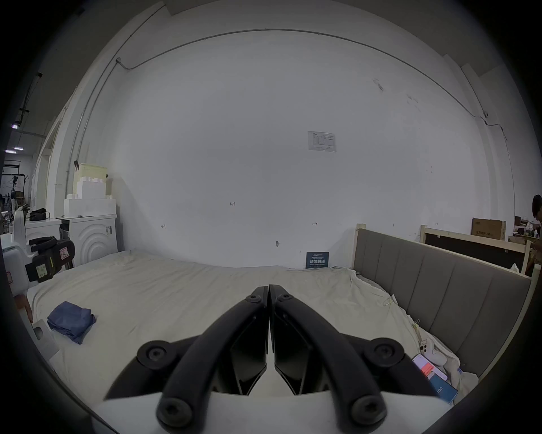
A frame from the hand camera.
the spot at pixel (201, 212) z distance from camera ... 117.2 centimetres
estimated depth of the spot at pixel (137, 221) ... 120.1 centimetres
the spot at pixel (371, 121) distance from lens ... 107.5 centimetres
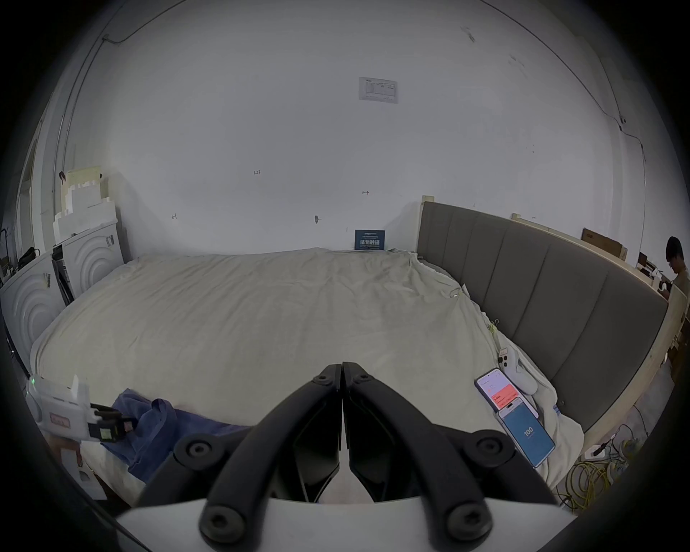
the spot at pixel (299, 112) z distance from camera ... 85.7 centimetres
estimated depth of the spot at pixel (334, 216) ... 111.7 centimetres
the spot at pixel (421, 303) distance from lens ... 60.4 centimetres
